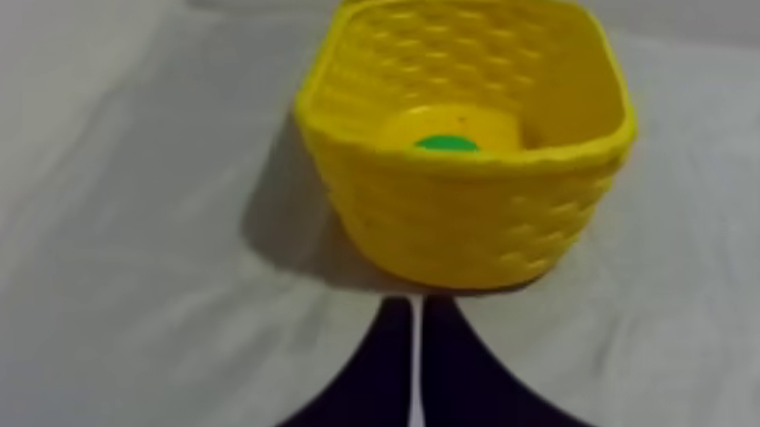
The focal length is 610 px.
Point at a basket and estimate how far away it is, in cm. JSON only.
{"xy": [467, 174], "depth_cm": 29.1}
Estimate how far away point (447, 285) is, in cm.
36.1
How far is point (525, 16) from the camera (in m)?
0.47
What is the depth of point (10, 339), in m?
0.33
